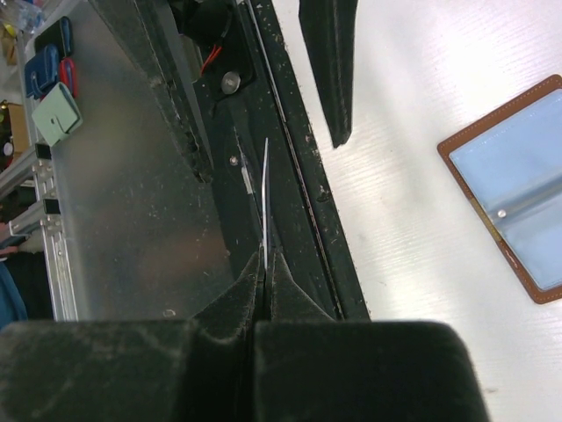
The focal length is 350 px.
[INFO] camera range to the surface at x=52, y=21 (cm): 69
[INFO] camera range to the surface at x=335, y=120 (cm): 12
[INFO] camera range to the surface at x=123, y=136 (cm): 57
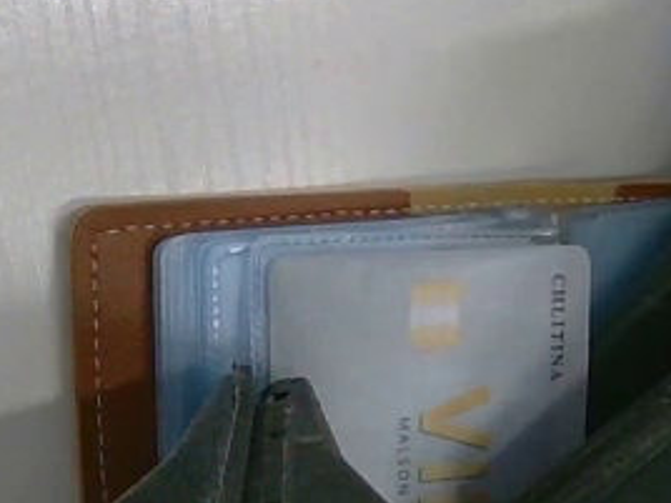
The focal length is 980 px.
[INFO] camera range to the surface at x=664, y=389 (cm): 14
[INFO] camera range to the surface at x=426, y=469 (cm): 16
[INFO] camera range to the surface at x=529, y=211 (cm): 18
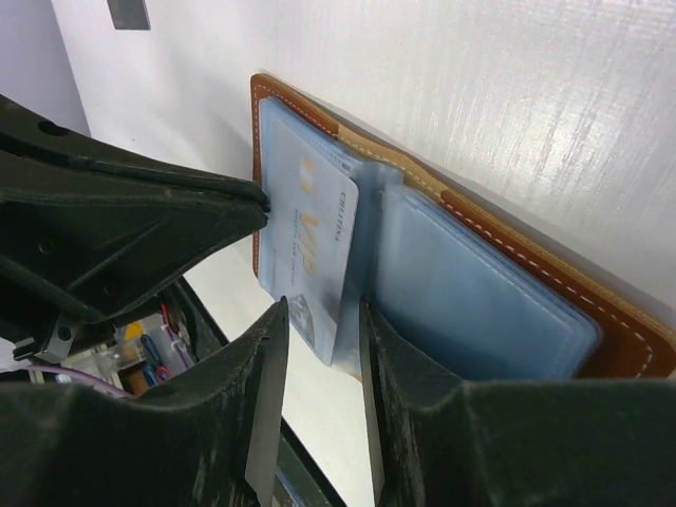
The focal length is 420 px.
[INFO] camera range to the surface at x=296, y=468 (cm): 31
[INFO] camera range to the surface at x=184, y=188 (cm): 16
[INFO] camera range to the surface at x=263, y=385 (cm): 10
